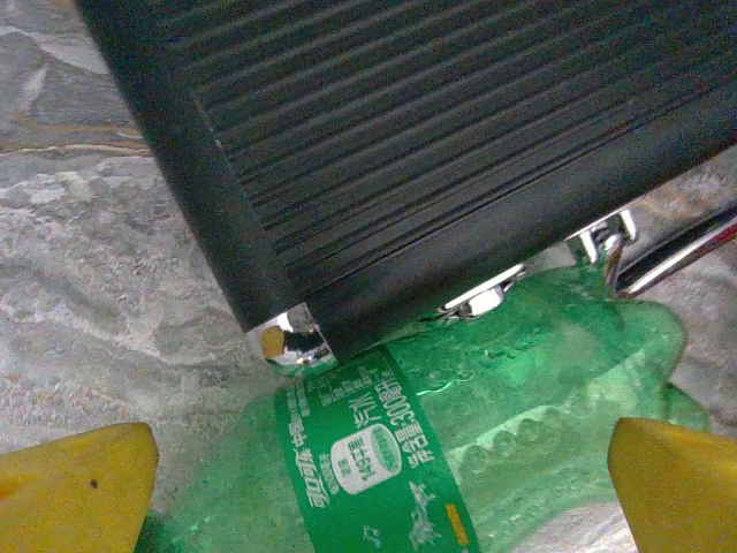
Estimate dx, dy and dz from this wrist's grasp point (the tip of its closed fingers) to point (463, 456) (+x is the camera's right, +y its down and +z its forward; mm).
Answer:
(18, 3, 3)

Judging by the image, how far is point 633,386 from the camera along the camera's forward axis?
0.108 metres

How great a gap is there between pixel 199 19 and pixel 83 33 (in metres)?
0.091

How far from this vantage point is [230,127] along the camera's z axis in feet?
0.289

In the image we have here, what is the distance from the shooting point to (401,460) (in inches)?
3.64

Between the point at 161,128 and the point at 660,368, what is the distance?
12.3 centimetres

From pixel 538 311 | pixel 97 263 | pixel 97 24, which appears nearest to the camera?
pixel 97 24

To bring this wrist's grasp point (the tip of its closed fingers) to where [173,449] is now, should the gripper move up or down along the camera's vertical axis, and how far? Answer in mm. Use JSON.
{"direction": "down", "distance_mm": 20}

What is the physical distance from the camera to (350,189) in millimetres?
90

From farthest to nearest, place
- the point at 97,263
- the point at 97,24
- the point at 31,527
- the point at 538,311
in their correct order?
the point at 97,263
the point at 538,311
the point at 97,24
the point at 31,527

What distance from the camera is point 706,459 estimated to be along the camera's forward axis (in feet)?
0.229

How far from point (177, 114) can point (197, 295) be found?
0.073 m

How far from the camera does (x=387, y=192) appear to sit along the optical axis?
9.1cm

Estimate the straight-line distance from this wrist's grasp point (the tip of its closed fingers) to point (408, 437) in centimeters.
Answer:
0.6

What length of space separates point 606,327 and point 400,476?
6.2cm

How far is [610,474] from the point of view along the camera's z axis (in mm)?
93

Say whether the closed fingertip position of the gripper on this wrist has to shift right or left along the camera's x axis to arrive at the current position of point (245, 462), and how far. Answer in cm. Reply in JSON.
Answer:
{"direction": "left", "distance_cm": 3.0}

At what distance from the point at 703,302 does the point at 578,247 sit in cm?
7.8

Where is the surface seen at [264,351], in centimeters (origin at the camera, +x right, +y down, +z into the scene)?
(-2.2, 1.5, 9.1)

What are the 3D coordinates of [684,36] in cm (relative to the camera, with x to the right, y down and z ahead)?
(7.1, -5.5, 10.3)

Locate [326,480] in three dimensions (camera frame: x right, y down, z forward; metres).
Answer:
(-0.010, 0.041, 0.091)

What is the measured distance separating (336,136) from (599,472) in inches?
3.87

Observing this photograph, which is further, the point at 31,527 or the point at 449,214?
the point at 449,214

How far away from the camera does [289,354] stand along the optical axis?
0.296 feet

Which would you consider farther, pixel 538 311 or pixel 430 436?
pixel 538 311

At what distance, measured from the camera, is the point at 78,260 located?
0.469ft
